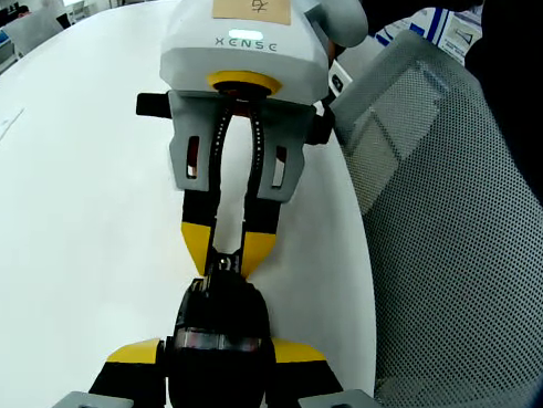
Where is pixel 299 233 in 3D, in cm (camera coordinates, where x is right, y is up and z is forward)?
(2.5, -2.6, 20.9)

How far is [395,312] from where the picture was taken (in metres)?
0.195

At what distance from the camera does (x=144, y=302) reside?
5.78 inches

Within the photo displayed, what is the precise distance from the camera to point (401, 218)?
0.232 metres

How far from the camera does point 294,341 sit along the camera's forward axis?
0.521ft

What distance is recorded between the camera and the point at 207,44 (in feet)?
0.216

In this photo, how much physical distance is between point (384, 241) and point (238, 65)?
235 millimetres

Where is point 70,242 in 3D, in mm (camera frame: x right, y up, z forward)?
(-179, -31, 152)

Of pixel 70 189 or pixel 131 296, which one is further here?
pixel 70 189

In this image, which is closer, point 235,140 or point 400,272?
point 400,272

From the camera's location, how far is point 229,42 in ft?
0.218

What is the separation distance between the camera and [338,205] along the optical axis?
23.8 centimetres

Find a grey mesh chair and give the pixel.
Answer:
(450, 258)

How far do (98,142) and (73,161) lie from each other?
0.131 feet

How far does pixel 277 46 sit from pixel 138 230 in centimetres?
17.6

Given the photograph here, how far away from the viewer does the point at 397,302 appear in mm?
198

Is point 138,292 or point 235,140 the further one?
point 235,140

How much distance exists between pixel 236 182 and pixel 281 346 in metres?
0.162
